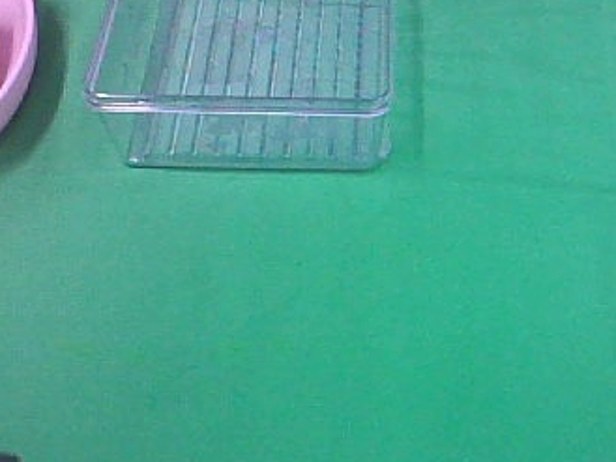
Judging by depth only, is the spot at pixel [44, 257] nearer to the viewer than the spot at pixel [510, 423]?
Nope
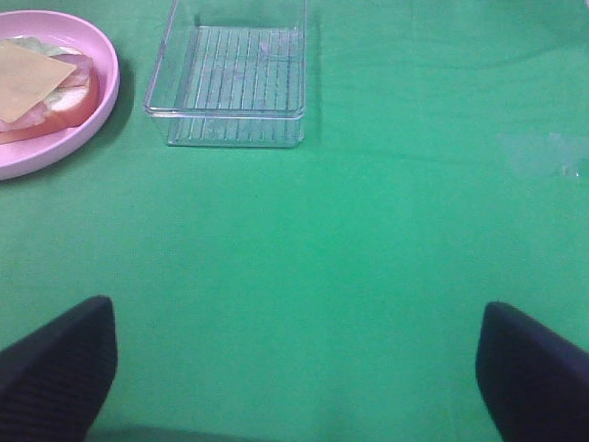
Judging by depth only, is the spot at pixel [197, 248] nearer to the viewer than the spot at pixel [551, 424]?
Nope
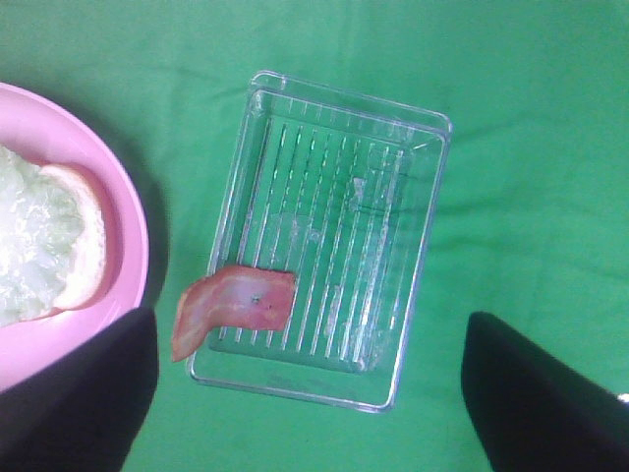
Judging by depth only, is the spot at pixel [252, 21] nearer to the viewer than the spot at pixel [22, 209]?
Nope
